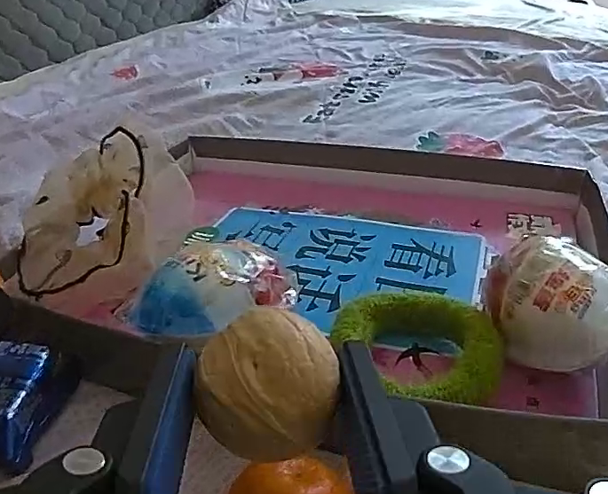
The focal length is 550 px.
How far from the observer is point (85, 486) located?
7.0cm

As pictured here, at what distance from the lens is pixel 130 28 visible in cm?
108.2

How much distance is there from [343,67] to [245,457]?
0.617m

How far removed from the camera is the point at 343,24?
0.893 m

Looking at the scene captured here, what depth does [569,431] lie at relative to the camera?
0.154 meters

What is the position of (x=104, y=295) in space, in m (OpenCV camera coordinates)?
(-0.098, 0.025, 0.255)

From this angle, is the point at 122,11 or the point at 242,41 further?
the point at 122,11

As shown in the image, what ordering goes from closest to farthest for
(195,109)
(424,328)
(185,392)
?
(185,392)
(424,328)
(195,109)

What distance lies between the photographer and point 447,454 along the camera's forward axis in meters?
0.079

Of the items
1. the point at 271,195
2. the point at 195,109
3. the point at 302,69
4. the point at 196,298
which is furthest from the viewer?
the point at 302,69

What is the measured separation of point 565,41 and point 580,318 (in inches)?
29.51

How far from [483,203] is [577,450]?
0.221 metres

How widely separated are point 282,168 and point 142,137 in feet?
0.460

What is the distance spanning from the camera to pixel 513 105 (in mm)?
526

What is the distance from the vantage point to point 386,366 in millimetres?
226

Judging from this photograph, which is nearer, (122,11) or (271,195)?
(271,195)

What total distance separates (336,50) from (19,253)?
575mm

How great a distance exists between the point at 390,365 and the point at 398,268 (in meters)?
0.079

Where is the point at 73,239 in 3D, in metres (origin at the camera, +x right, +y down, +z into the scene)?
(-0.124, -0.003, 0.275)

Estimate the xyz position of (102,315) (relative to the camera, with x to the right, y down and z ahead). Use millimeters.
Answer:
(-98, 34, 253)

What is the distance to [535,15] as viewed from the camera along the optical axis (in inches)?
45.29

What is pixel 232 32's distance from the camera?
0.867 m

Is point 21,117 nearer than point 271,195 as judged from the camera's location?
No
